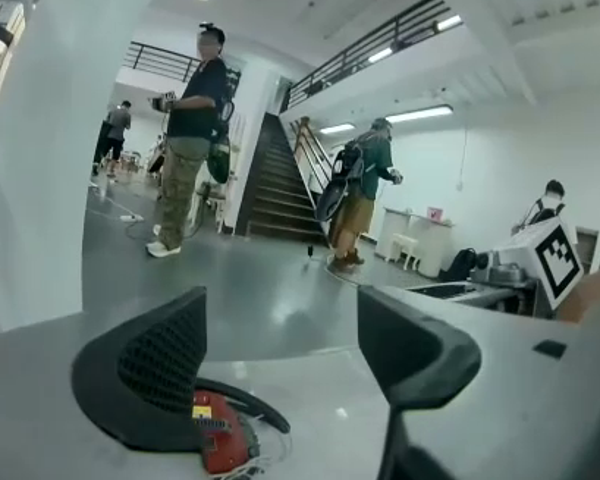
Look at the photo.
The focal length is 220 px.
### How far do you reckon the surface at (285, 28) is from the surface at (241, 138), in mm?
5170 mm

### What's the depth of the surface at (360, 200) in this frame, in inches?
78.5 in

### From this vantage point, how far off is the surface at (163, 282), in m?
1.200 m

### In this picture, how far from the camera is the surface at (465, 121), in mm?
2514 mm

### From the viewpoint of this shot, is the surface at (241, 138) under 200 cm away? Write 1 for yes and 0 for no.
0

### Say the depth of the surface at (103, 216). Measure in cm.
170.1 cm

